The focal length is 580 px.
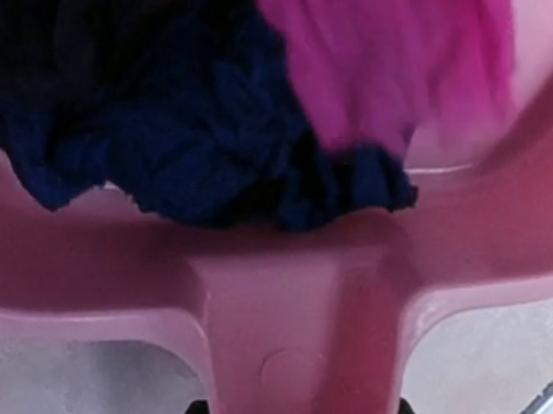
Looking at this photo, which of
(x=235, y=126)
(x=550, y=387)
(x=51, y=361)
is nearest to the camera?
(x=235, y=126)

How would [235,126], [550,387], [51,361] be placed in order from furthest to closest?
[550,387] → [51,361] → [235,126]

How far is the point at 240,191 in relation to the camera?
0.075m

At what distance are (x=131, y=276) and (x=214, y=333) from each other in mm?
13

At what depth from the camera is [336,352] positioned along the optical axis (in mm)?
72

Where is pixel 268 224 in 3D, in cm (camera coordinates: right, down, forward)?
(-0.1, 0.2, 7.9)

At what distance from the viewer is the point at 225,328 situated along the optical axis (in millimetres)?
71

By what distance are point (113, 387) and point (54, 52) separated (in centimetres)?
7.5

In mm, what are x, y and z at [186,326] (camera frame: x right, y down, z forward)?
(-11, 15, 69)

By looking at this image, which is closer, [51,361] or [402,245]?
[402,245]

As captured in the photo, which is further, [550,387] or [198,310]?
[550,387]

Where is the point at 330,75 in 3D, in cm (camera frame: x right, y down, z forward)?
(0.6, -1.4, 6.2)

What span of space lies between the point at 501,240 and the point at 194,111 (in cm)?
4.7

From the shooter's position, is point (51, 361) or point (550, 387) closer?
point (51, 361)

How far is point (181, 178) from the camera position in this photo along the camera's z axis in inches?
2.84

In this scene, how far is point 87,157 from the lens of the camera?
0.231 feet

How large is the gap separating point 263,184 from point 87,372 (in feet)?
0.206

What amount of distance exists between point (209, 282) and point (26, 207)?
3.5 centimetres

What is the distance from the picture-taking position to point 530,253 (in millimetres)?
75

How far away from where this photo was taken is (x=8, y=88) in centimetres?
6.5

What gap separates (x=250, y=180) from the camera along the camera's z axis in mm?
74

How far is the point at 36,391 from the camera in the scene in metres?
0.111
